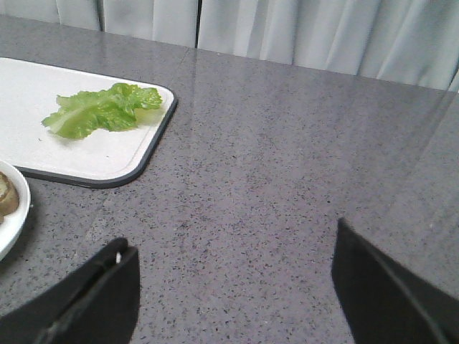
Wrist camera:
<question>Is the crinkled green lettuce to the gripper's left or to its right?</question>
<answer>Left.</answer>
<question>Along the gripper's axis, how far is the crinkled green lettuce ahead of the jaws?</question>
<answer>13.0 in.</answer>
